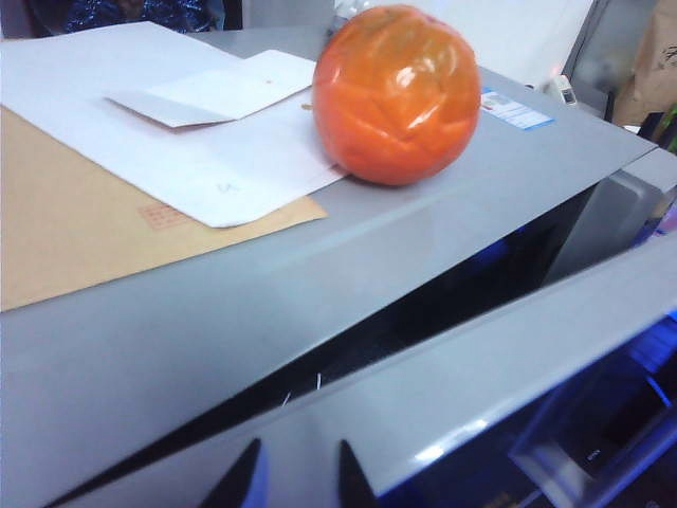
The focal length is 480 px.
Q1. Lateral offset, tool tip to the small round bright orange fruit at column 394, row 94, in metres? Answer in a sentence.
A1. Relative to the jaws, the side-to-side position of the small round bright orange fruit at column 394, row 94 is 0.026 metres right.

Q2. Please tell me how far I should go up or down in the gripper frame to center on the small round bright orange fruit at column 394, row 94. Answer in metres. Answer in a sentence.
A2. The gripper's vertical error to the small round bright orange fruit at column 394, row 94, expressed in its own frame, is 0.043 metres up.

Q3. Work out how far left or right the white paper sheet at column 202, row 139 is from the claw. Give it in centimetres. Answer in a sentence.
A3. Measured left/right from the fingertips, the white paper sheet at column 202, row 139 sits 6.2 centimetres left.

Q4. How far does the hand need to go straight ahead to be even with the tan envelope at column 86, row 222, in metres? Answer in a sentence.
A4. The approach depth from the fingertips to the tan envelope at column 86, row 222 is about 0.090 metres.

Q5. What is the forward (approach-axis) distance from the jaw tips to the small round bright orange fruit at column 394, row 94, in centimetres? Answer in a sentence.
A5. For the fingertips to be even with the small round bright orange fruit at column 394, row 94, the arm must advance 12.9 centimetres.

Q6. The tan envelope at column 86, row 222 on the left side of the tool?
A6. Yes.

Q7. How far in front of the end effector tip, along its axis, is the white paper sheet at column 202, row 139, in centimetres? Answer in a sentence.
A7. Moving straight along its axis, the tool tip reaches the level of the white paper sheet at column 202, row 139 after 16.4 centimetres.

